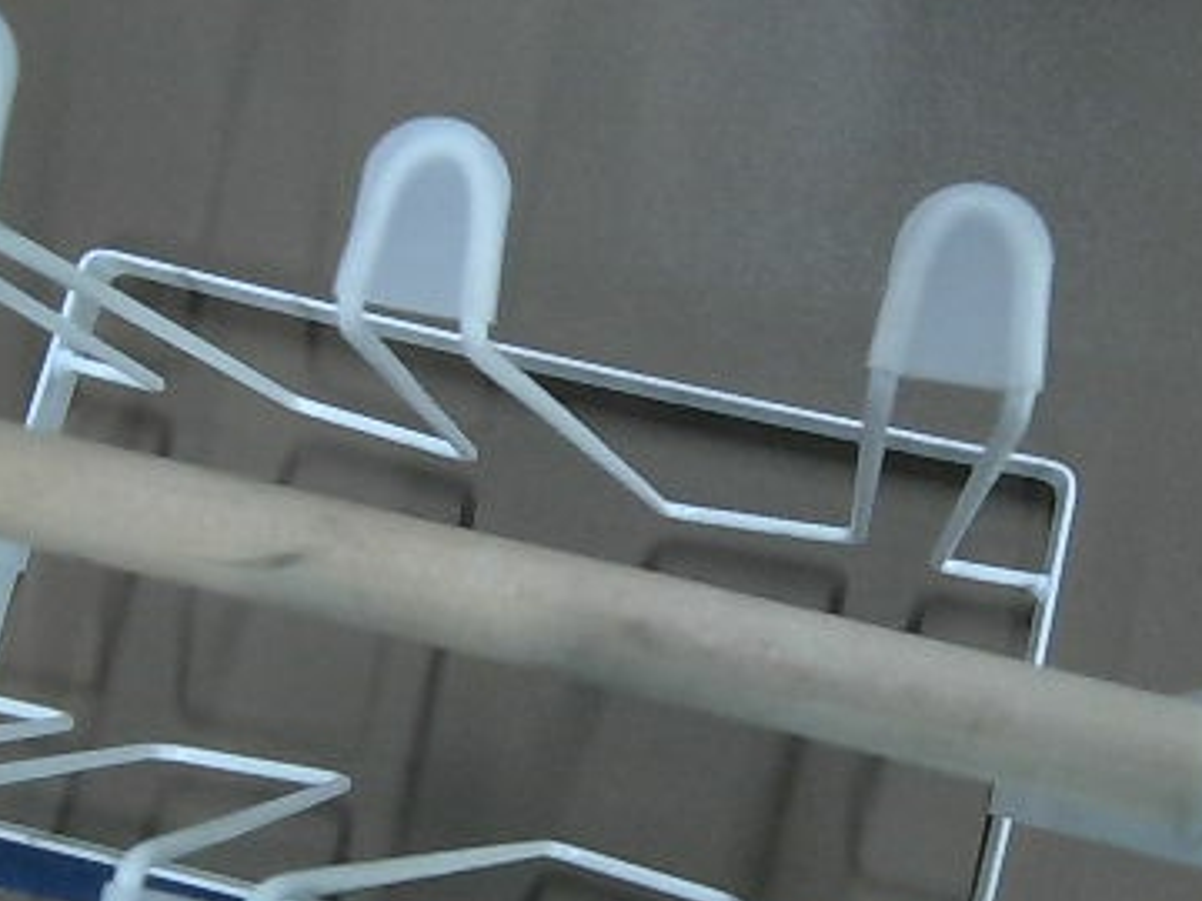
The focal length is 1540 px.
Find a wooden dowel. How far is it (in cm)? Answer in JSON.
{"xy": [1063, 739], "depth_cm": 16.3}
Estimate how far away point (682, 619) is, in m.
0.17
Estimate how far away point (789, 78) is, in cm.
35.8
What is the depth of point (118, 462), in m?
0.18
